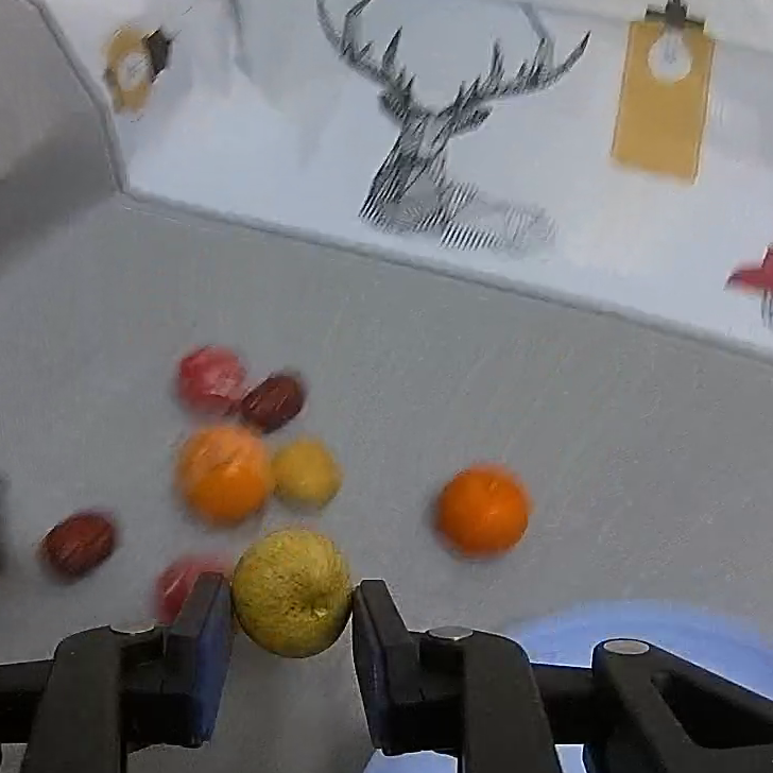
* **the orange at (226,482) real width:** 4 cm
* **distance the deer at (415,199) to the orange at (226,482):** 27 cm
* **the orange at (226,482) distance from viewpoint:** 30 cm
